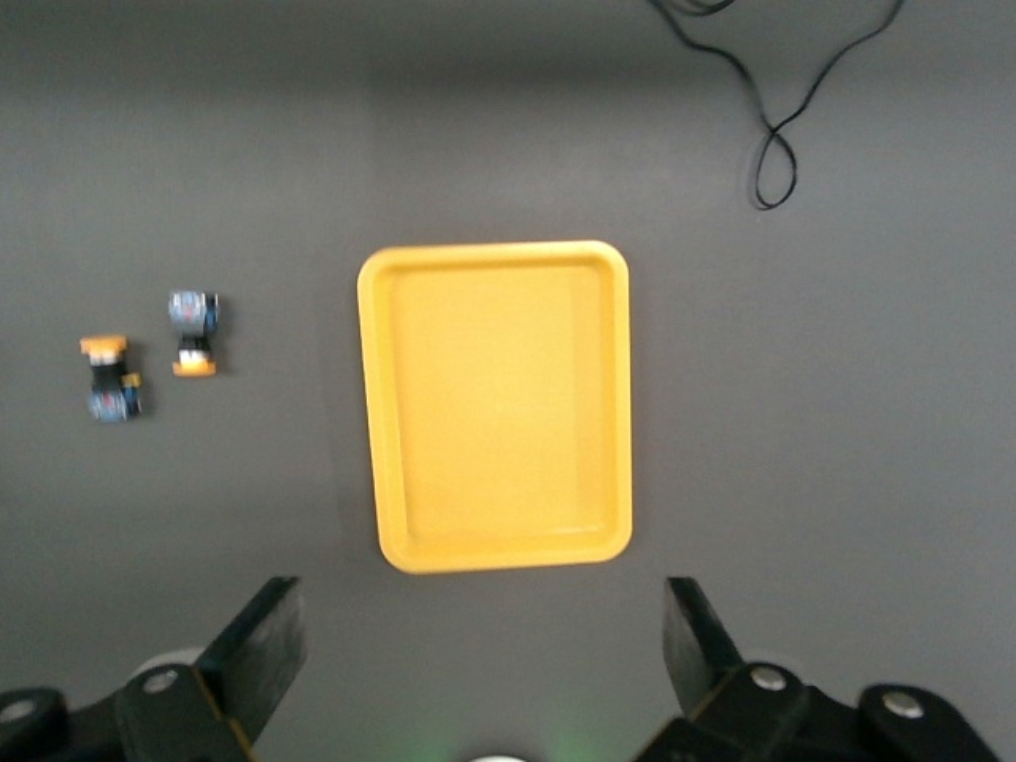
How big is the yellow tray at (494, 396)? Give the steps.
Physical size ≈ 33.6 cm
Edges: (491, 245), (505, 567)
Size in pixels = √((505 − 491)² + (567 − 245)²) = 322 px
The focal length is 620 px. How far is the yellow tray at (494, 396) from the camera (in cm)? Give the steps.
Depth = focal length × physical size ÷ size in pixels = 620 × 33.6 ÷ 322 = 64.7 cm
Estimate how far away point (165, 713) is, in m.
0.096
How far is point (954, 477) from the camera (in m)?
0.683
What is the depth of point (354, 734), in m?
0.711
